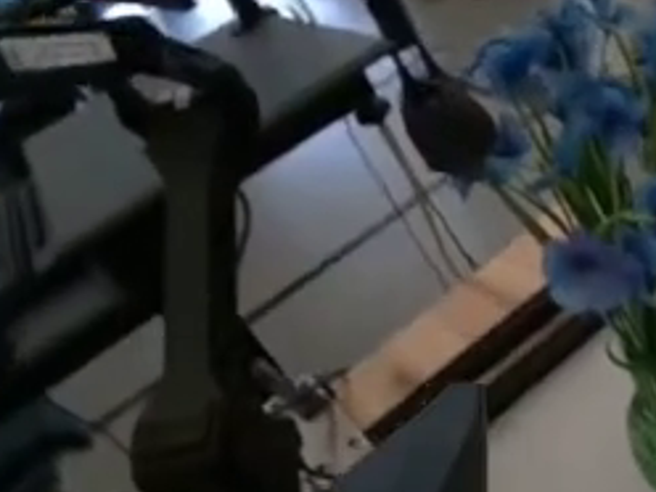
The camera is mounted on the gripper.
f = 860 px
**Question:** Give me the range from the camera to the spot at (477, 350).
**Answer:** 71.6 centimeters

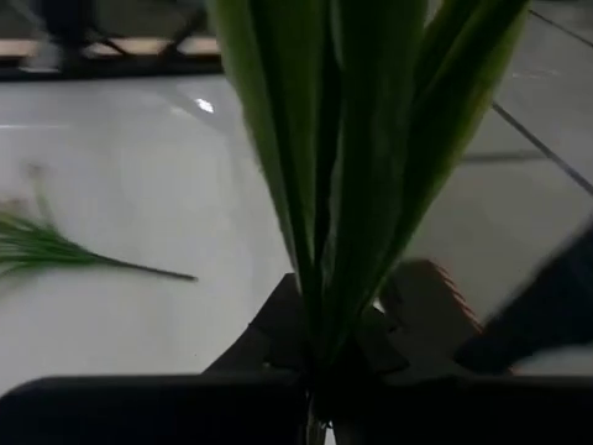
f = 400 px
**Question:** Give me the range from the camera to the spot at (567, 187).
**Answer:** 218.0 centimeters

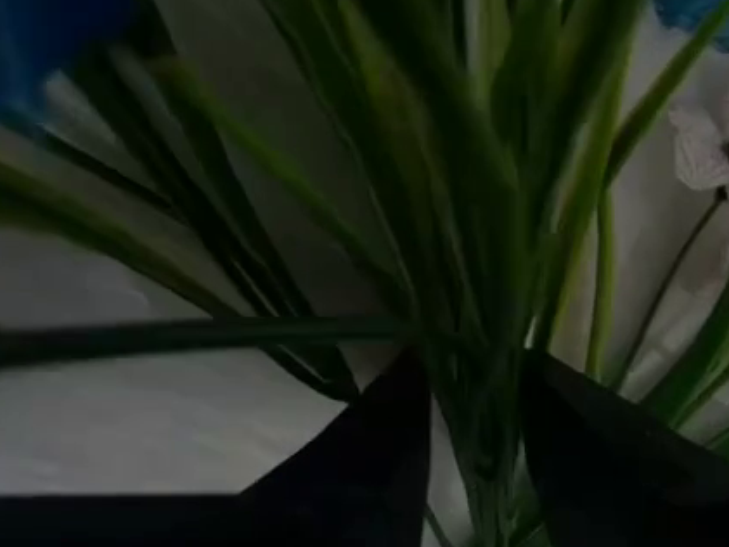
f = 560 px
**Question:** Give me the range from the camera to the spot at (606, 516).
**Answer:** 6.3 centimeters

